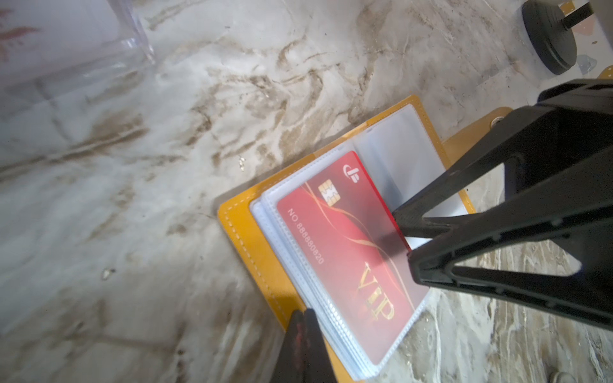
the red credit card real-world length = 0.084 metres
